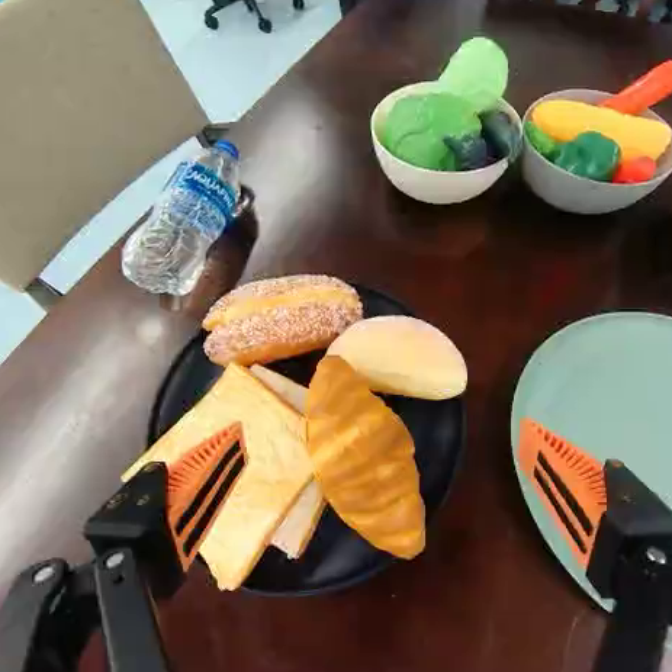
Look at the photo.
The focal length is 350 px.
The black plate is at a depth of 0.285 m.
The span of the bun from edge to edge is 0.060 m.
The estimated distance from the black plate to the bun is 0.070 m.
